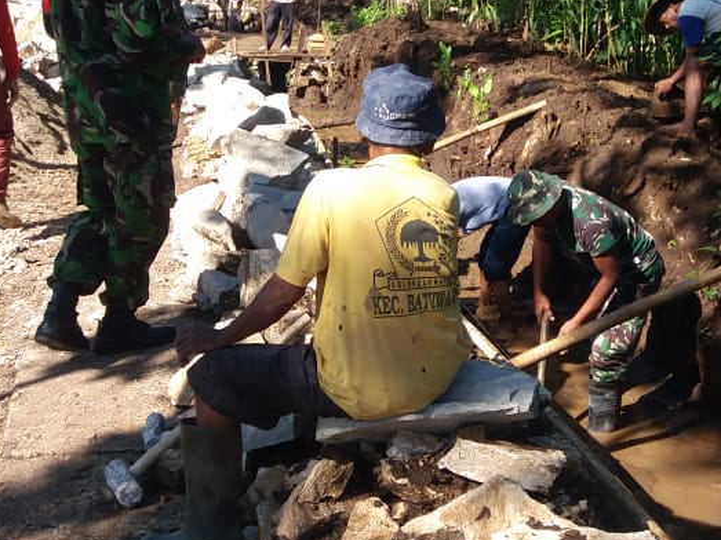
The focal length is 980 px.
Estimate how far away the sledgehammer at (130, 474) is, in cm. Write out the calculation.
Edges: (103, 476), (181, 433)
True size across the view ≈ 28.0 cm
Size in the image = √((181 − 103)² + (476 − 433)²) = 89 px
Depth = focal length × true size ÷ size in the image = 980 × 28.0 ÷ 89 = 308.3 cm
